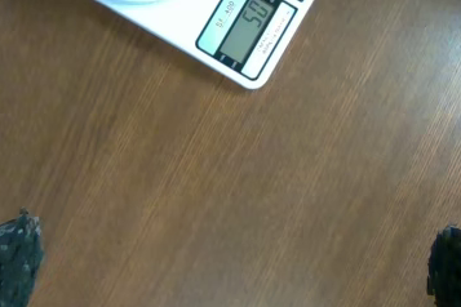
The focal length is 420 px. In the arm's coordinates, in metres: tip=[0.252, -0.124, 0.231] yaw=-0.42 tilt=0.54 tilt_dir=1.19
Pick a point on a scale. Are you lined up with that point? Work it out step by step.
Scale: pixel (222, 1)
Spot straight below the gripper: (248, 167)
Gap right in the image ≈ -0.020 m
Gap up in the image ≈ 0.129 m
Image right, in the arm's axes = (cos(yaw), sin(yaw)) = (cos(-0.42), sin(-0.42)) = (0.913, -0.408)
Image up, in the arm's axes = (-sin(yaw), cos(yaw)) = (0.408, 0.913)
Move = gap right * image right + gap up * image up = -0.020 * (0.913, -0.408) + 0.129 * (0.408, 0.913) = (0.034, 0.126) m
Target = tip + move = (0.252, -0.124) + (0.034, 0.126) = (0.286, 0.002) m
Length of the move = sqrt(0.034^2 + 0.126^2) = 0.131 m
Lined up (within 0.02 m)? 0.131 >= 0.02, so no
